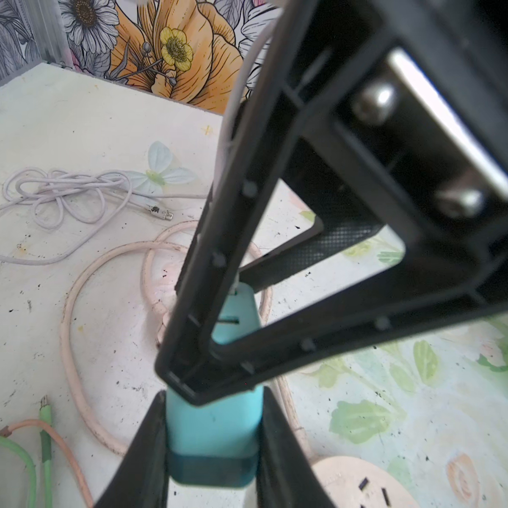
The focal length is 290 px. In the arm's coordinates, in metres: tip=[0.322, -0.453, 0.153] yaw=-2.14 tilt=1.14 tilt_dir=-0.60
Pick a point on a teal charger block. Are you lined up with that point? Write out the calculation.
Teal charger block: at (213, 457)
Where the gripper would land, going straight down: (195, 452)
Gap right in the image ≈ 0.000 m
Gap up in the image ≈ -0.013 m
Image right, in the arm's axes = (cos(yaw), sin(yaw)) = (cos(-2.14), sin(-2.14)) = (-0.539, -0.842)
Image up, in the arm's axes = (-sin(yaw), cos(yaw)) = (0.842, -0.539)
Move = gap right * image right + gap up * image up = 0.000 * (-0.539, -0.842) + (-0.013) * (0.842, -0.539) = (-0.011, 0.007) m
Target = tip + move = (0.322, -0.453) + (-0.011, 0.007) = (0.311, -0.446) m
Distance to move = sqrt((-0.011)^2 + 0.007^2) = 0.013 m
Lined up (within 0.02 m)? 0.013 < 0.02, so yes
